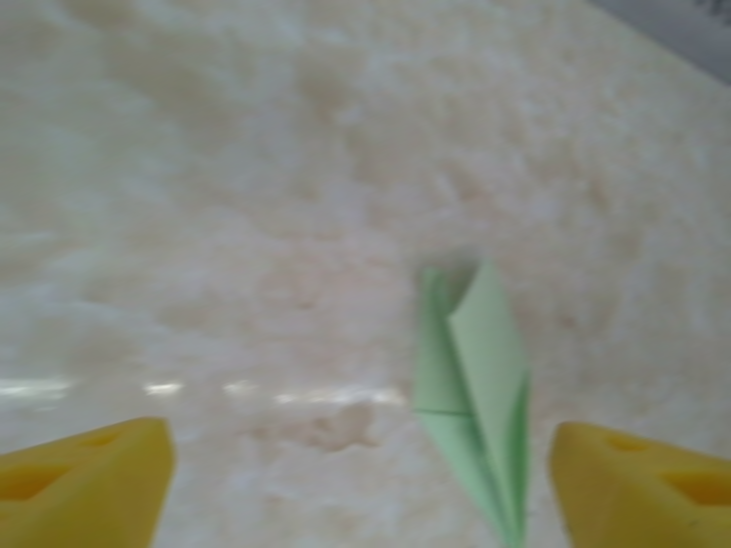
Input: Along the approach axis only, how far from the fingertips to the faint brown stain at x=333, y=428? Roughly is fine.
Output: It's 13 cm.
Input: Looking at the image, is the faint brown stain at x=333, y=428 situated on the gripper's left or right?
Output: For the faint brown stain at x=333, y=428, it's left.
